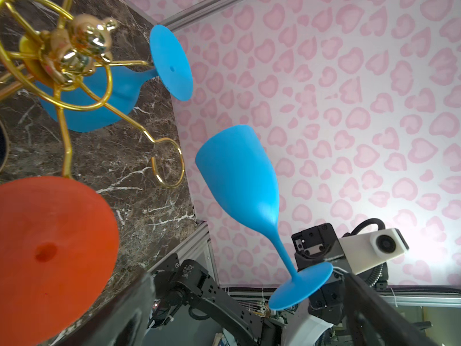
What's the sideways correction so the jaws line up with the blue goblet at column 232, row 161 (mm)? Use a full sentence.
Measured sideways from the fingers, the position of the blue goblet at column 232, row 161 is 11mm left.
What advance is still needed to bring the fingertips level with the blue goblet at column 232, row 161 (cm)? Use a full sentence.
In the pointing direction, the distance still to close between the jaws and the blue goblet at column 232, row 161 is 12.8cm.
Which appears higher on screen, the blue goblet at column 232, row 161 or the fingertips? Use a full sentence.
The blue goblet at column 232, row 161 is higher in the camera image.
